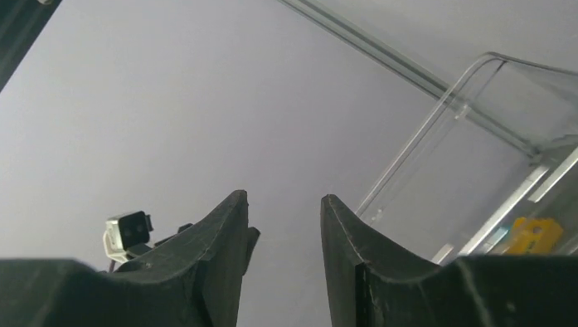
Measured from the camera, the point at (181, 49) is 683 millimetres away.
The z-distance from the camera to the point at (123, 145) is 668 millimetres.
Of the point at (223, 285) and the point at (273, 119), the one farther from the camera is the point at (273, 119).
The depth of the point at (99, 261) is 660 millimetres.
Along the camera's viewing axis, the point at (92, 236) is 659 millimetres out.
